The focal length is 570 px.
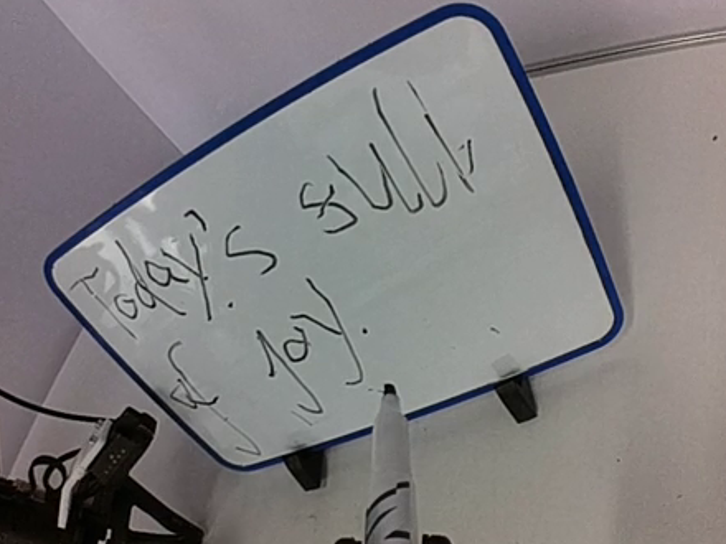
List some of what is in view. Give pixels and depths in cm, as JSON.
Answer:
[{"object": "whiteboard", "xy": [424, 206], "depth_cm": 27.1}, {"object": "white marker", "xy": [390, 493], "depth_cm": 10.5}]

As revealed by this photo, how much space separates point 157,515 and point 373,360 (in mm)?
220

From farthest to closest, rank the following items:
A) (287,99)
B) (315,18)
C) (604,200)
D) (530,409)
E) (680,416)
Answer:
(315,18) > (604,200) > (530,409) > (680,416) > (287,99)

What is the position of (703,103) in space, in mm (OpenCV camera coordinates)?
(283, -143, 402)

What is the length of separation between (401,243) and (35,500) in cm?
30.7

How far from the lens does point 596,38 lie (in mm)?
530

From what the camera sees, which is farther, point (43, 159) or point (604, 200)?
point (43, 159)

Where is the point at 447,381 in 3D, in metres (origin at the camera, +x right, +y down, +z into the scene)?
(0.051, 0.066, 0.334)

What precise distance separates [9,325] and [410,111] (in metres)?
0.715

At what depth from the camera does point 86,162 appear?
2.694 feet

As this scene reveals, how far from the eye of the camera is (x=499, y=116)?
243mm

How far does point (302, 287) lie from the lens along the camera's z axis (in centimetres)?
30.3

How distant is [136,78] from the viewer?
32.93 inches

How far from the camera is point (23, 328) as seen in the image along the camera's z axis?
2.367 ft

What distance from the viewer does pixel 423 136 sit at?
0.252 meters

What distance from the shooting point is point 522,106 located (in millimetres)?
239

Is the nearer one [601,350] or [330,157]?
[330,157]

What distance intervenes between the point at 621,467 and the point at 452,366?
0.114m
